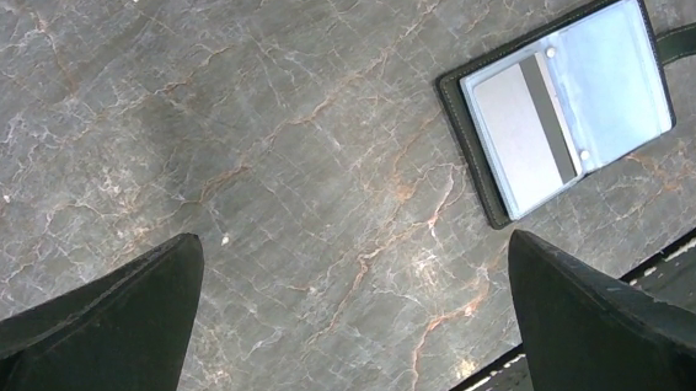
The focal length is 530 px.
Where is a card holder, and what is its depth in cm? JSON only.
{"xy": [567, 92], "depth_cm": 33.6}
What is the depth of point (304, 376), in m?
0.316
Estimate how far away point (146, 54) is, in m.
0.267
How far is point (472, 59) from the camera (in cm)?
32.1
